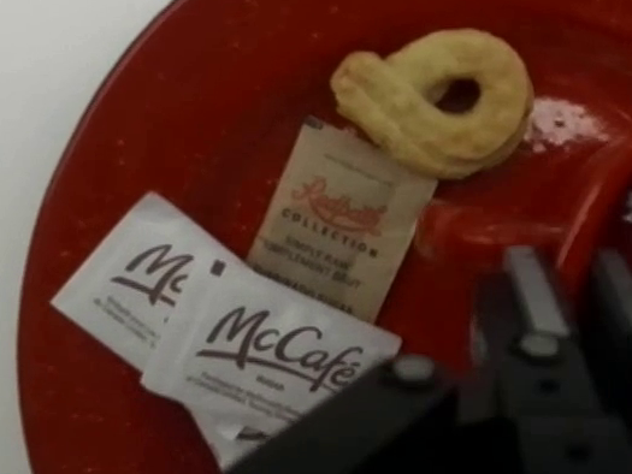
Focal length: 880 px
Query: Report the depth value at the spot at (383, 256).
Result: Approximately 25.0 cm
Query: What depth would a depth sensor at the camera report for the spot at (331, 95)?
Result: Approximately 24.9 cm
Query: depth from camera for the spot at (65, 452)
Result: Approximately 25.0 cm
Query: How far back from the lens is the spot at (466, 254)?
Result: Approximately 24.3 cm
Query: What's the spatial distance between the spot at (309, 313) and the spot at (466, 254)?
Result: Approximately 4.7 cm
